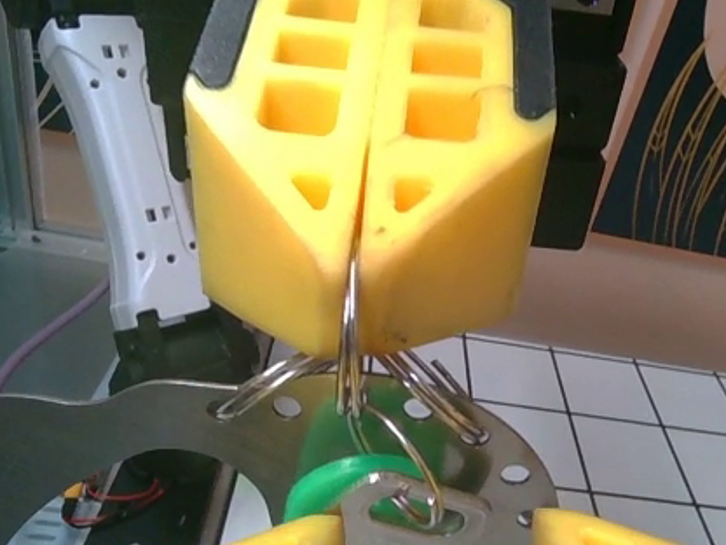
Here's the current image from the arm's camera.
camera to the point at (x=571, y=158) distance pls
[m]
0.149 meters.

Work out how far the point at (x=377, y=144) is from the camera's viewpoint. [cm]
8.9 centimeters.

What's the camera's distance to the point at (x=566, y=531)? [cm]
7.8 centimeters.

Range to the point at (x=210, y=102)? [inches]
3.6 inches.

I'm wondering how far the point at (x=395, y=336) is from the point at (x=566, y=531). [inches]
1.2 inches.

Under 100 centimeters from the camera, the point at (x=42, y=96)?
Yes.

